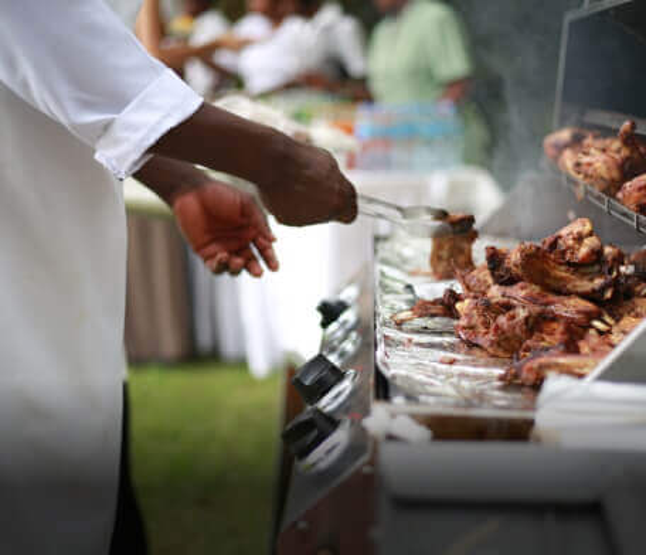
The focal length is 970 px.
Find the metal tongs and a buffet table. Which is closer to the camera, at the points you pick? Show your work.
Metal tongs: pixel (411, 217), depth ~ 129.0 cm
Buffet table: pixel (305, 269), depth ~ 238.7 cm
Comparison: 129.0 < 238.7
Answer: metal tongs
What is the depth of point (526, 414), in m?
0.873
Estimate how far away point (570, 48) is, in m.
1.366
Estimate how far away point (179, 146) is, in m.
1.043
